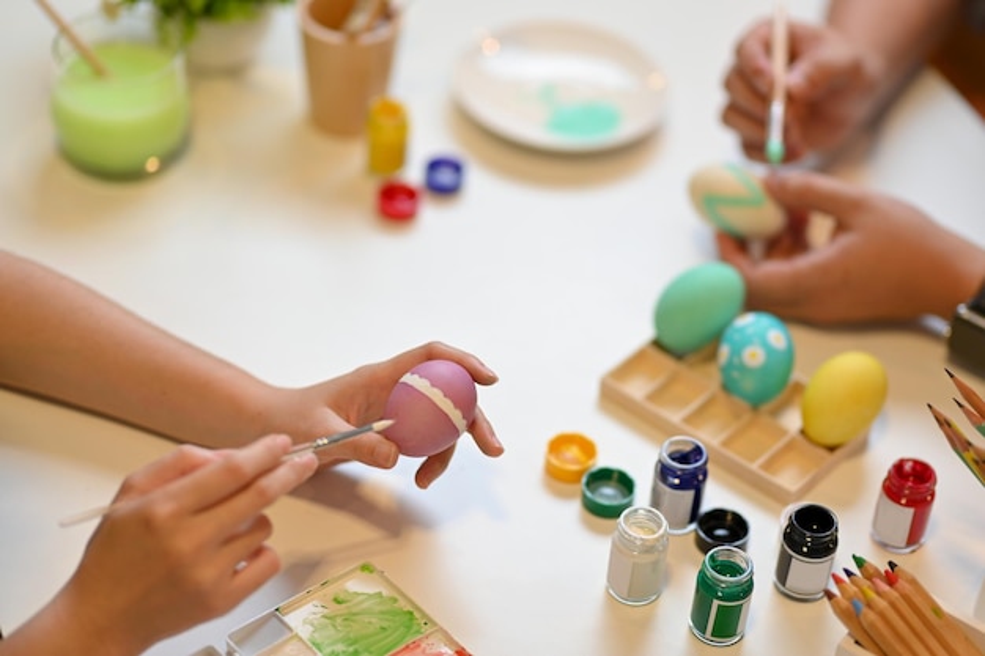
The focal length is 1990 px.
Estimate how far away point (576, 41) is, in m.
1.296
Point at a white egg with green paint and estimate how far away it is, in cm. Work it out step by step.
Position in the image: (735, 202)
Edge pixels: (693, 175), (782, 228)
Span in the image = sqrt((782 - 693)^2 + (228 - 175)^2) = 104 px
Actual span ≈ 5.9 cm
Distance from the camera = focal length * actual span / span in the image = 1990 * 5.9 / 104 = 112.9 cm
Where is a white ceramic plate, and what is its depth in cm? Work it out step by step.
Position in the image: (560, 87)
Edge pixels: (455, 74), (663, 99)
Span in the image = sqrt((663 - 455)^2 + (99 - 74)^2) = 209 px
Actual span ≈ 13.2 cm
Distance from the camera = focal length * actual span / span in the image = 1990 * 13.2 / 209 = 125.7 cm
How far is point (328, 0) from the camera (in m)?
1.206
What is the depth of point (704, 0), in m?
1.377
